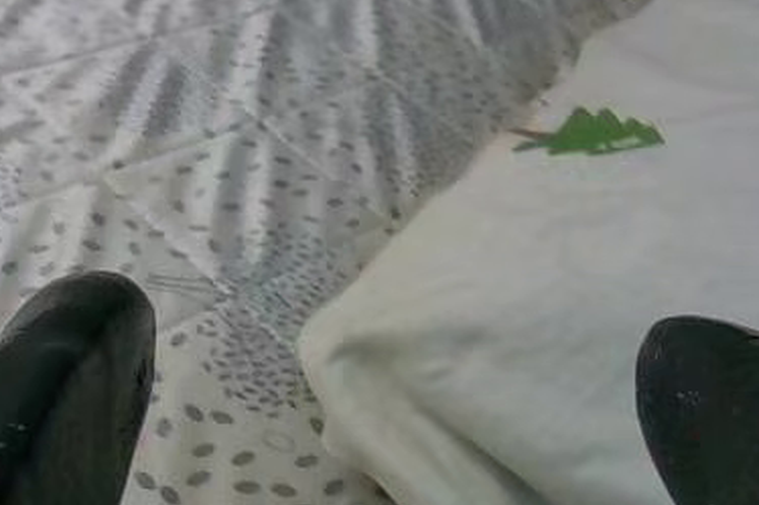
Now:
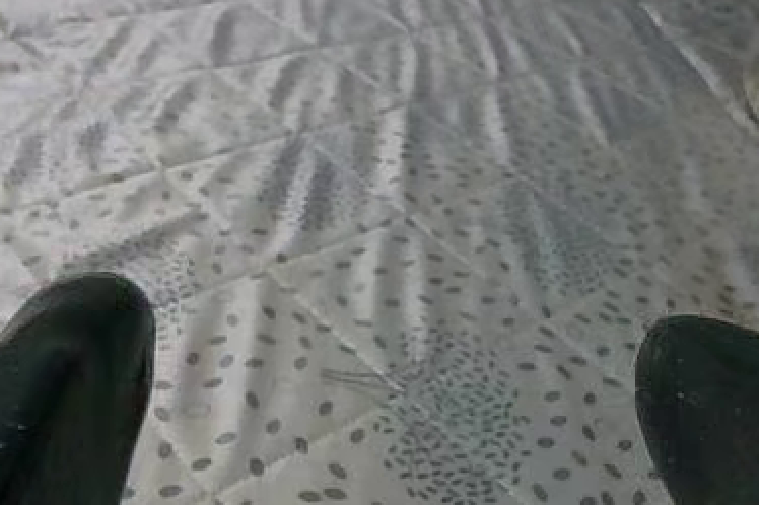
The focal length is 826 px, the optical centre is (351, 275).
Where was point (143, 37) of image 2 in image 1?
out of view
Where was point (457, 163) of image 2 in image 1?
[319, 66]
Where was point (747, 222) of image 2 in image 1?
hidden
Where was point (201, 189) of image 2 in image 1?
[38, 96]
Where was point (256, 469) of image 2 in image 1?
hidden
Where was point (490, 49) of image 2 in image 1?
out of view
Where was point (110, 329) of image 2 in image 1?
on the gripper
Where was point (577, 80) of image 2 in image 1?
out of view
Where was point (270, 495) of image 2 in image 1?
hidden
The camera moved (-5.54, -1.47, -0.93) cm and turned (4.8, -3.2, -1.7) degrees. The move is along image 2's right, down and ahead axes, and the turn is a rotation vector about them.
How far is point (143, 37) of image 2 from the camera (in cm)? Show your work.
Match in image 1: out of view, so can't triangulate
Depth by eye: about 58.3 cm
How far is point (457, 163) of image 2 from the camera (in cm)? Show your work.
Match in image 1: (319, 66)
Lens distortion: small
Without the rotation = (319, 66) rotated by (-4.8, 3.2, 1.7) degrees = (370, 138)
Shift in x = 370 - 457 = -87 px
Pixels from centre = 370 - 351 = 19 px
Depth = (focal length * move right - pixels from centre * move ahead) / shift = (826 * (-5.54) - 19 * (-0.93)) / (-87) = (-4576.04 - (-17.67)) / (-87) = -4558.37 / (-87) = 52.4 cm
